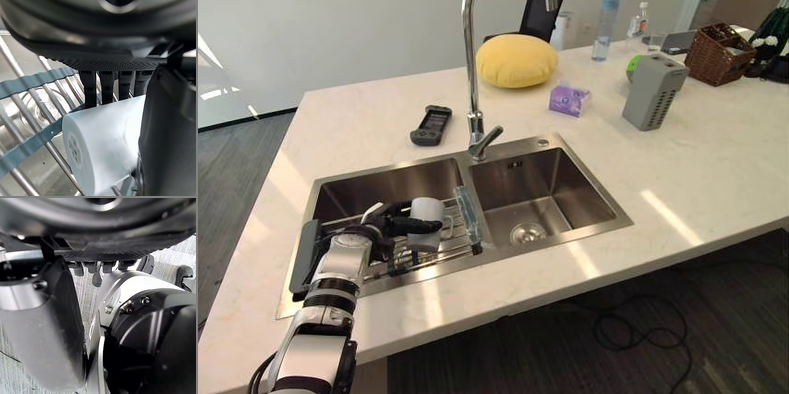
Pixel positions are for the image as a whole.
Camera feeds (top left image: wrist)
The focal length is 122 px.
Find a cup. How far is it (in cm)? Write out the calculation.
Pixel: (107, 142)
Edge pixels: (101, 105), (119, 179)
Size in the image = sqrt((119 - 101)^2 + (179 - 105)^2) = 76 px
Physical size: about 5.0 cm
Distance from the camera = focal length * physical size / size in the image = 122 * 5.0 / 76 = 8.0 cm
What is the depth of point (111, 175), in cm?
7.2
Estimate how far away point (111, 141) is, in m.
0.08
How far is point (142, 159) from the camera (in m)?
0.07
